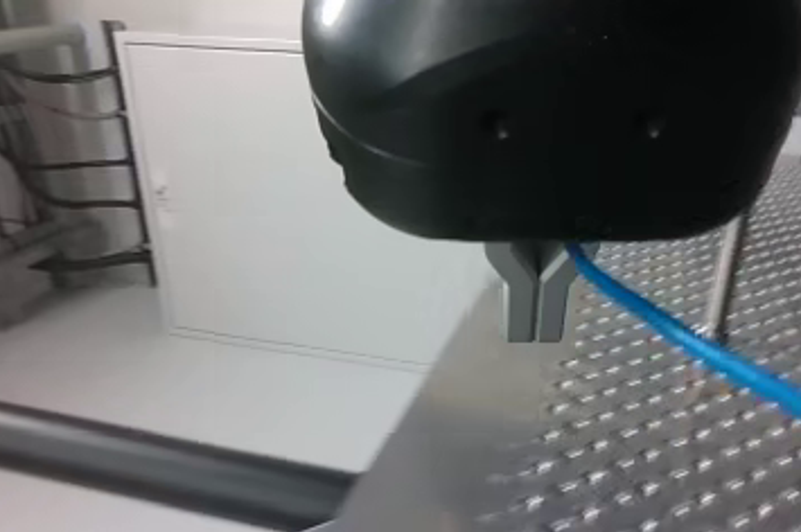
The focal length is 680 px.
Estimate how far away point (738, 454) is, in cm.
27.6
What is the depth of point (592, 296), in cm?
40.8
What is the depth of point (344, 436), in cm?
135.5
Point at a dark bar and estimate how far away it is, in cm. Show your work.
Pixel: (267, 492)
Opposite edges: (163, 504), (176, 440)
Apparent span = sqrt((176 - 163)**2 + (504 - 440)**2) = 65 px
Actual span ~ 2.7 cm
Depth = focal length * actual span / apparent span = 680 * 2.7 / 65 = 28.2 cm
